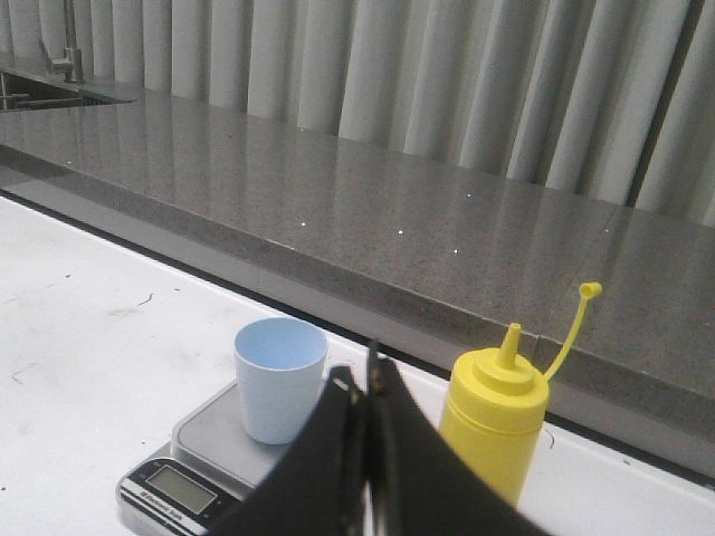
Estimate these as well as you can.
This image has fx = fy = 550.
**Estimate the distance from the camera to the spot at pixel 655,181.**
About 103.2 centimeters.

**which is deeper the spot at pixel 463,298 or the spot at pixel 273,94**
The spot at pixel 273,94.

**Quick check: how far is the spot at pixel 656,275 from the spot at pixel 273,94?**
About 103.5 centimeters.

